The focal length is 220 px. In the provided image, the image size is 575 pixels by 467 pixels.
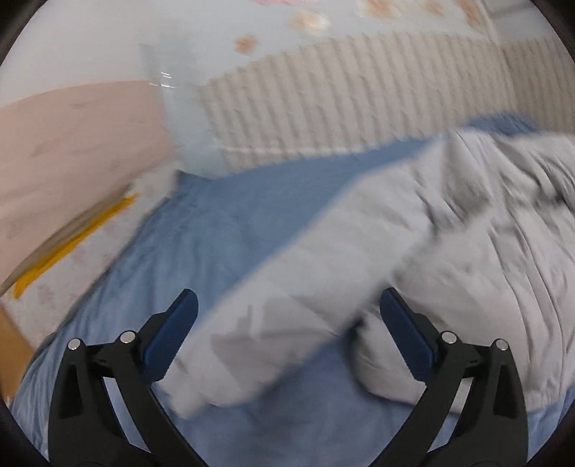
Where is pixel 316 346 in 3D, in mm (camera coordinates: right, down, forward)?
(30, 107, 185)

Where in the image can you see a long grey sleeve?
(280, 308)

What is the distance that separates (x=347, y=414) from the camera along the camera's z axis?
0.129 m

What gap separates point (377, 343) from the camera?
15.9 centimetres

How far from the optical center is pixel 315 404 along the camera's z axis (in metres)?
0.145

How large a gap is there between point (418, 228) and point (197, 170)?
116.4 cm

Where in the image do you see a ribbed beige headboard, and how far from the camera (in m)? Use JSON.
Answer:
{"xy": [359, 100], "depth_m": 0.857}

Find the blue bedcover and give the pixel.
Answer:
(223, 230)

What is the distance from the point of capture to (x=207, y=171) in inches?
47.41

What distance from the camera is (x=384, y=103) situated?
0.818m

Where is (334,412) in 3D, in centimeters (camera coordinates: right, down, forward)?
(4.2, 15.0, 13.3)

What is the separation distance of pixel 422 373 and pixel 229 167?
1.390 meters

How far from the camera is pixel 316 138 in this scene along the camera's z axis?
3.407 ft

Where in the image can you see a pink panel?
(72, 143)

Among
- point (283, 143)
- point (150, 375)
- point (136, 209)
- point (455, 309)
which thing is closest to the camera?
point (150, 375)

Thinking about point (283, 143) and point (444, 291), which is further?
point (283, 143)

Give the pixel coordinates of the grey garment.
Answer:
(484,259)

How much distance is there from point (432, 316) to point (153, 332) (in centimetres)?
20.7

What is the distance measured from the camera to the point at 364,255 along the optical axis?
0.261 metres

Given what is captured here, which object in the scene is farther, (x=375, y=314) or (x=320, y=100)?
(x=320, y=100)

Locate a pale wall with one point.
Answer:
(251, 28)

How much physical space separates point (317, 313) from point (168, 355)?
16.9 cm

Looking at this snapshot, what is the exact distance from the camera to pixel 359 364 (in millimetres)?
156
